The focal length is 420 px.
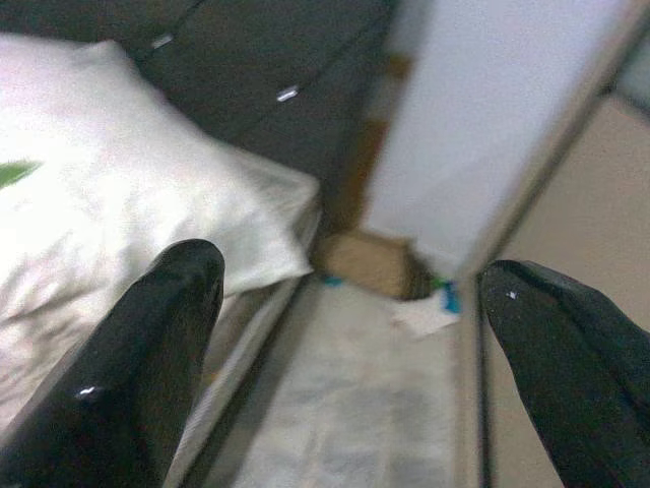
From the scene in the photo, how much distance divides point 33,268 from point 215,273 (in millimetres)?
387

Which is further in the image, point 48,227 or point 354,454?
point 354,454

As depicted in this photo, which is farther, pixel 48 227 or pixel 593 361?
pixel 48 227

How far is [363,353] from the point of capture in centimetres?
100.2

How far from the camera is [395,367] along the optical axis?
0.996 m

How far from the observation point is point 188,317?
3.00 inches

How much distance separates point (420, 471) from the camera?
83.5 cm

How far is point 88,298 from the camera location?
426 millimetres

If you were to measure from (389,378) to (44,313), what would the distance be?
29.25 inches

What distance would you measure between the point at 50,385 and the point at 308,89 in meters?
0.774

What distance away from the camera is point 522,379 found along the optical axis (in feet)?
0.283

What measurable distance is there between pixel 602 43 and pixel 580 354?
113.7 centimetres

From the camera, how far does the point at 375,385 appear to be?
3.101 ft

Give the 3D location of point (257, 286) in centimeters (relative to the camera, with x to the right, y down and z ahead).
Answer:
(-9.8, 5.6, 56.3)

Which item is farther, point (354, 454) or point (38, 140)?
point (354, 454)

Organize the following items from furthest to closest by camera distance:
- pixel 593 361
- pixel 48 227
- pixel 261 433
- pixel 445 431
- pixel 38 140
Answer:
pixel 445 431, pixel 261 433, pixel 38 140, pixel 48 227, pixel 593 361

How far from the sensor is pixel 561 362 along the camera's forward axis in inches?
2.85

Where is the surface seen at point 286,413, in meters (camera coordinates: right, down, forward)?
(-0.088, 0.346, 0.847)

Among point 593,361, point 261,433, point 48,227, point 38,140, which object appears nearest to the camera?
point 593,361

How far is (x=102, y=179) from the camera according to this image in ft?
1.436

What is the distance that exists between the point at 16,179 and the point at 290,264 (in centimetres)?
32.0

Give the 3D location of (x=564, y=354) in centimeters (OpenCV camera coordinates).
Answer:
(4.1, 1.9, 7.1)

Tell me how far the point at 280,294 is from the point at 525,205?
72.8 centimetres
